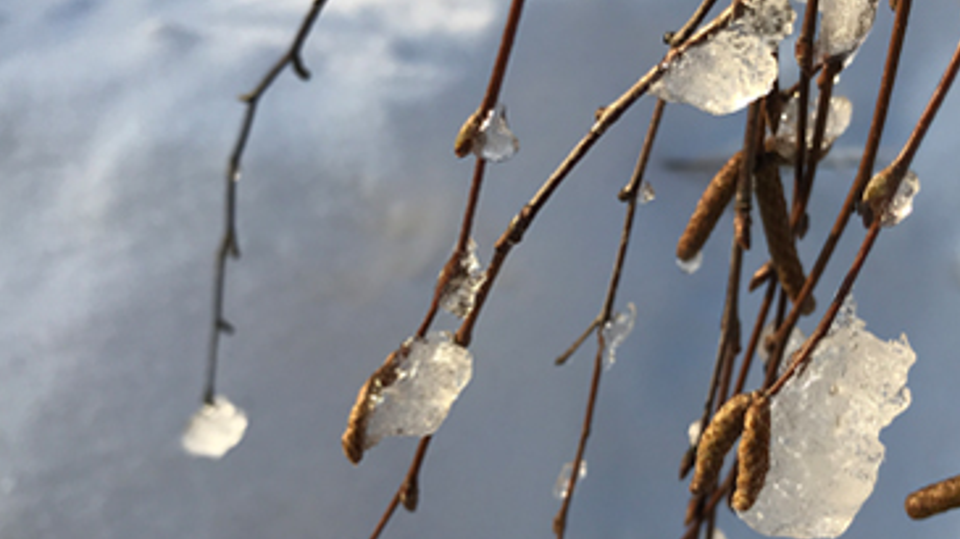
What's the depth to the ice chunk at (832,432)?
[A] 13 in
[B] 19 in
[C] 10 in
[D] 7 in

D

What's the camera's distance to pixel (803,411)?
[A] 12 in
[B] 4 in
[C] 7 in
[D] 2 in

C

How far do you reckon pixel (803,411) is from pixel (430,395)?
[A] 2 in
[B] 4 in

A

